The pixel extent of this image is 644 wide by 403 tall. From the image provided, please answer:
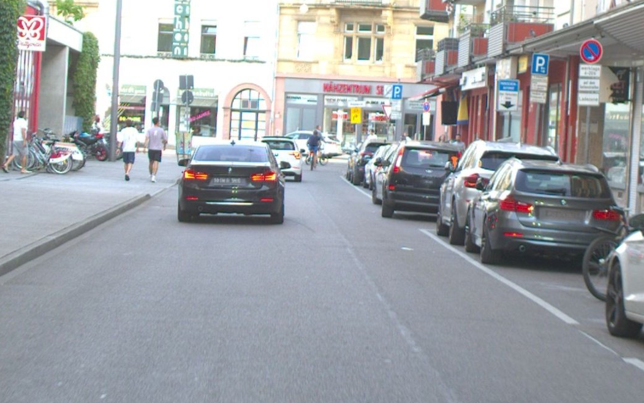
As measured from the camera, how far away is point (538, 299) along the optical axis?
21.0 m

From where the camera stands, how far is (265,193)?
34.5m

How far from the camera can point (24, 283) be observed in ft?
63.7

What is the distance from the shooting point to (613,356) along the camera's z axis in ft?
51.8

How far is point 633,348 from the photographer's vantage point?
53.9 feet

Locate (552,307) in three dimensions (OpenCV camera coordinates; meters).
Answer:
(2.21, 1.00, 20.18)

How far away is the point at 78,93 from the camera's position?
258ft

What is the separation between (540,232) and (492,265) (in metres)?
1.15

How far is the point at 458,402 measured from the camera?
39.6 feet

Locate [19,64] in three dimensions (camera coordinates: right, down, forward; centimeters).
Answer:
(-865, -389, 5998)

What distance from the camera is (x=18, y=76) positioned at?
60.0 meters

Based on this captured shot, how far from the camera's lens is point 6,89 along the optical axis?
6004 centimetres

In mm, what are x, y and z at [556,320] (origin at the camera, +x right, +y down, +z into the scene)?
(2057, 1040, 18534)

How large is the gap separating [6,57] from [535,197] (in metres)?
35.2

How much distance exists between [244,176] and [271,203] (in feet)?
2.04
